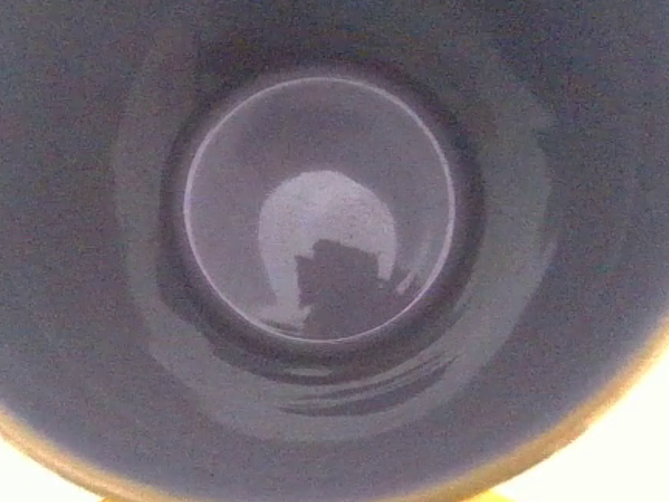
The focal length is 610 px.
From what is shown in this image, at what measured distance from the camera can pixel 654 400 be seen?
163 mm

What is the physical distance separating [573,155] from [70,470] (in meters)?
0.069

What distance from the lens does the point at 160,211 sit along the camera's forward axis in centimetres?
11.5

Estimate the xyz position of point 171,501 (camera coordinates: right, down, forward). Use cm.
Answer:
(-1.3, 2.0, 4.8)

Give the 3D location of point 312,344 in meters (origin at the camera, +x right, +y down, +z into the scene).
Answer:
(-0.005, 0.020, 0.133)

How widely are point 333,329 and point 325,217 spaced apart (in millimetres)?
25

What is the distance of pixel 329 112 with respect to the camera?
0.134 meters

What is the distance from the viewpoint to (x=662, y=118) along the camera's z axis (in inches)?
2.47

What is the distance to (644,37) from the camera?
0.212 ft

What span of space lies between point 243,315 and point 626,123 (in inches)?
3.42

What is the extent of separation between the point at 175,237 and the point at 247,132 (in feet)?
0.094

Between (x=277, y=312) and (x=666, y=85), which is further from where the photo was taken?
(x=277, y=312)

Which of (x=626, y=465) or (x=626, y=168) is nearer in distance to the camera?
(x=626, y=168)

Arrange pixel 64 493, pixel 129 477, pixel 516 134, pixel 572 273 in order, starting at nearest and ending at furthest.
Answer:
1. pixel 129 477
2. pixel 572 273
3. pixel 516 134
4. pixel 64 493

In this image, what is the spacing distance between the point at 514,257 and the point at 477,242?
0.023m

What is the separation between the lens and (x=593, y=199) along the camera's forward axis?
0.074 meters

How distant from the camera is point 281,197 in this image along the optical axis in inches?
5.29

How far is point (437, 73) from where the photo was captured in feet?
0.371

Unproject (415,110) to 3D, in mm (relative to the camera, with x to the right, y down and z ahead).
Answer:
(17, -30, 132)

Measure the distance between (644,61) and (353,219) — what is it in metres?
0.076

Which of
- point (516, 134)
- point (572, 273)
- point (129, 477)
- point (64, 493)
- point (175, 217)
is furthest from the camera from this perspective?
point (64, 493)

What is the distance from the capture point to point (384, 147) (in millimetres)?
134
